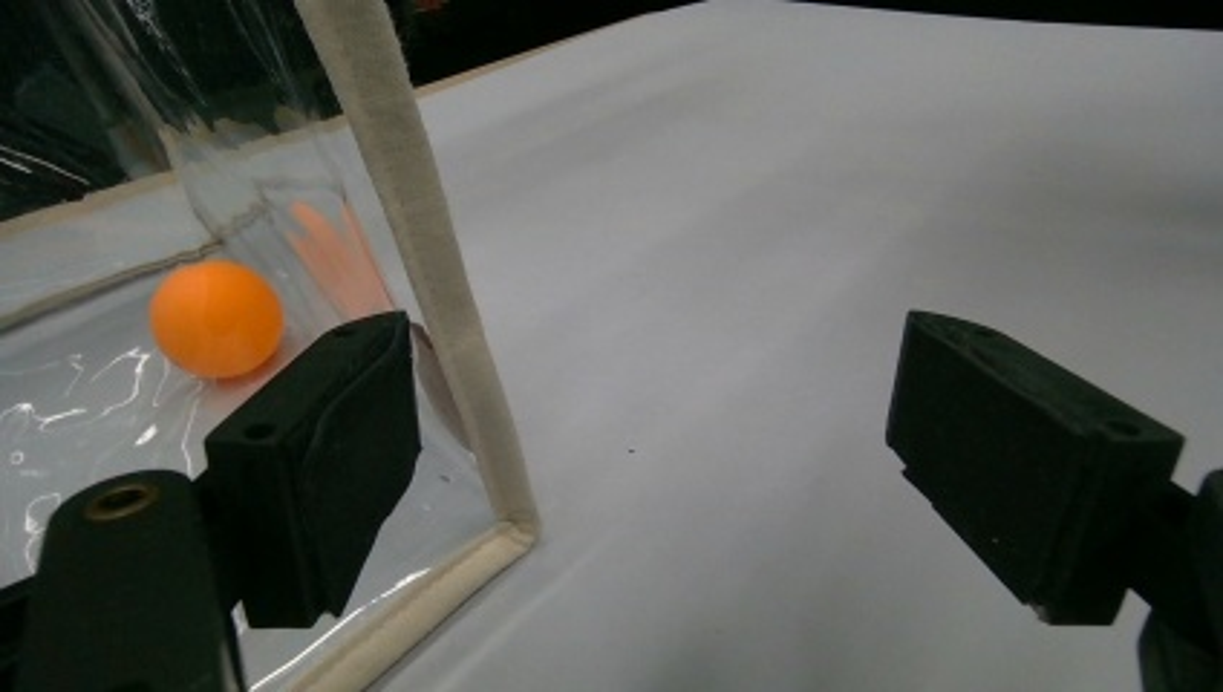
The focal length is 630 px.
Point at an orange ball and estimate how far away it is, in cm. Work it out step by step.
Position in the image: (214, 307)
Opposite edges: (216, 260), (216, 376)
Span in the image = 376 - 260 = 116 px
Physical span: about 3.9 cm
Distance = focal length * physical span / span in the image = 630 * 3.9 / 116 = 21.2 cm
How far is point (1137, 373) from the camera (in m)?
0.192
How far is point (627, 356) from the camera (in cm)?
21.6
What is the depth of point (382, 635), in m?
0.137
